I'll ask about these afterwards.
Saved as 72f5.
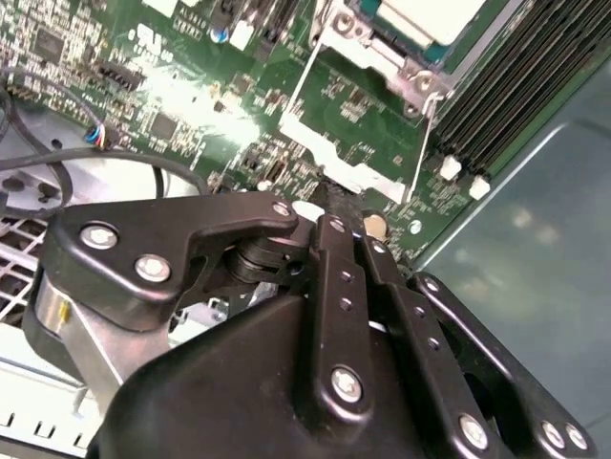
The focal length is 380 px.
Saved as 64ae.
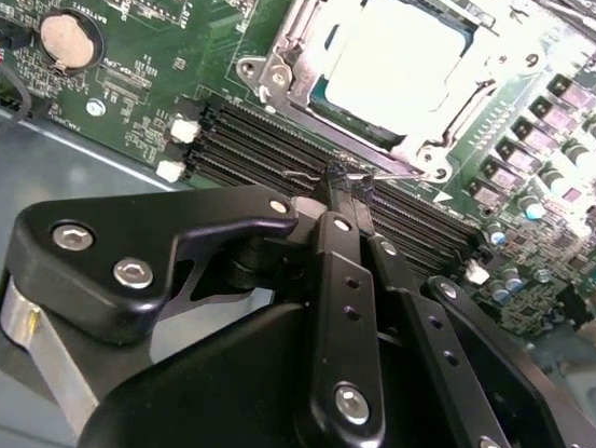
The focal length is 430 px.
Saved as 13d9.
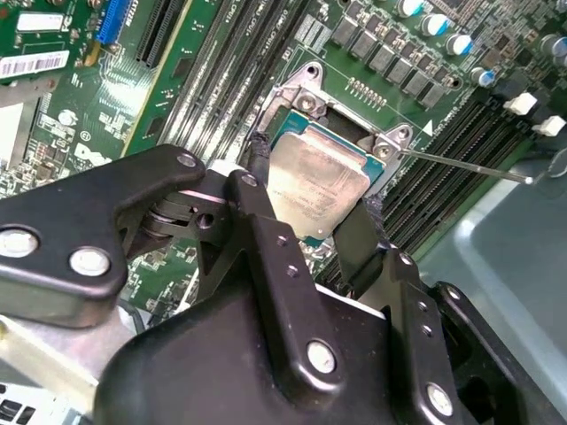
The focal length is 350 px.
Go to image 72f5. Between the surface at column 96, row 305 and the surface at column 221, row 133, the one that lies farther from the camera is the surface at column 221, row 133.
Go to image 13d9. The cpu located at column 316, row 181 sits 0.143m from the camera.
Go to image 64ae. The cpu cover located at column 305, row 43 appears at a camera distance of 0.158m.
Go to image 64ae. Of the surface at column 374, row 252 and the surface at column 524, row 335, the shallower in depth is the surface at column 374, row 252.
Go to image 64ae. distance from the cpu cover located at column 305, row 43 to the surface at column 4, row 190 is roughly 0.121m
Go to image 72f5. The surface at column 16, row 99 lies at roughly 0.188m from the camera.
